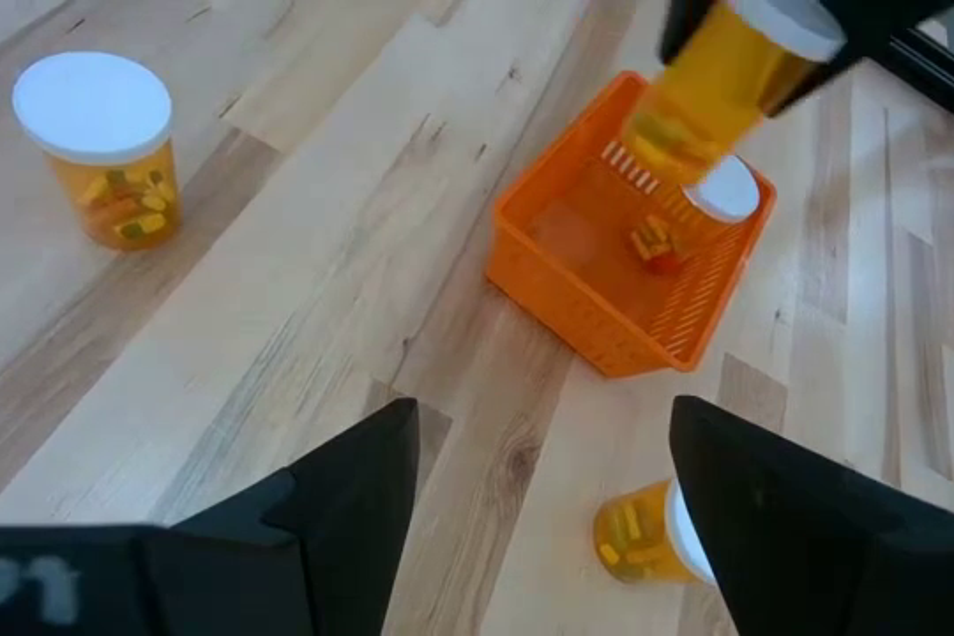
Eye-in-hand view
would the pill bottle near column 92, row 105 be more than 0.03 metres across
True or false?
true
Depth-wise, which is further back, the orange basket or the pill bottle near column 92, row 105?
the orange basket
